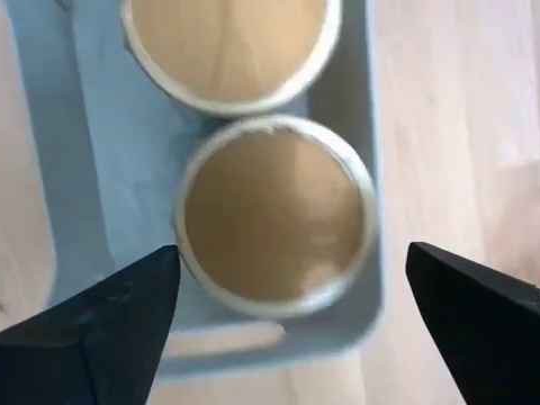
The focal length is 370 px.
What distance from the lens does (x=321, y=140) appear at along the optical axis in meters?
0.108

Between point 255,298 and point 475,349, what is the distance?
5.8cm

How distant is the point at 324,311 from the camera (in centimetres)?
16.9

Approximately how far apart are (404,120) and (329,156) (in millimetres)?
136

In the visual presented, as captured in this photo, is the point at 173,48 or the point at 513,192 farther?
the point at 513,192

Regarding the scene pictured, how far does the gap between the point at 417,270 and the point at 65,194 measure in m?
0.148

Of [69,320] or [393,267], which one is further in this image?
[393,267]

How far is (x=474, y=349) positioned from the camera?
0.264 feet

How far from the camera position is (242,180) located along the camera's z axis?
10.7 cm

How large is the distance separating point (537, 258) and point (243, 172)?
0.238 m

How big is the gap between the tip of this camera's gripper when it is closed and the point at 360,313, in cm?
6.7

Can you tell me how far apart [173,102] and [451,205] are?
181mm

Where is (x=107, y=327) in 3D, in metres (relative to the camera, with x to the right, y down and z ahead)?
(-0.029, 0.022, 0.064)

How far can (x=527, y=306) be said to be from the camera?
7.3cm

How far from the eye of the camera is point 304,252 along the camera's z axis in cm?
11.1

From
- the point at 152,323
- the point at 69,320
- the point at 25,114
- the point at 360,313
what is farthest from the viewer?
the point at 25,114

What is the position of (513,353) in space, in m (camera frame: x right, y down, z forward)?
(0.046, 0.029, 0.071)

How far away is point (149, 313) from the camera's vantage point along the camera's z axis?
0.276 feet

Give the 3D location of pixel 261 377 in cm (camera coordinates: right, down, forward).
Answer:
(-0.6, 11.4, 23.8)

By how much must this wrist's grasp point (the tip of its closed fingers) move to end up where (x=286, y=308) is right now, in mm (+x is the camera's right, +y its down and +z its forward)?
(-2, 14, 4)

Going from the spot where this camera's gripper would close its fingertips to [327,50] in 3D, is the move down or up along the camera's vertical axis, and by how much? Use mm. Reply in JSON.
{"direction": "up", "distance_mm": 61}

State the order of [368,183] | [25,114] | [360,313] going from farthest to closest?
1. [25,114]
2. [360,313]
3. [368,183]

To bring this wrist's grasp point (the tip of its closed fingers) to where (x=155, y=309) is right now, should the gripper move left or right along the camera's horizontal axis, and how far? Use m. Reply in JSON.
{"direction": "left", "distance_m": 0.035}

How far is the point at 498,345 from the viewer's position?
74 millimetres

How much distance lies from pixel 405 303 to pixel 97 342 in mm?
220

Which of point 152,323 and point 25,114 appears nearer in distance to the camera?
point 152,323

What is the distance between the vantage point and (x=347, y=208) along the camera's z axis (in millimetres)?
111
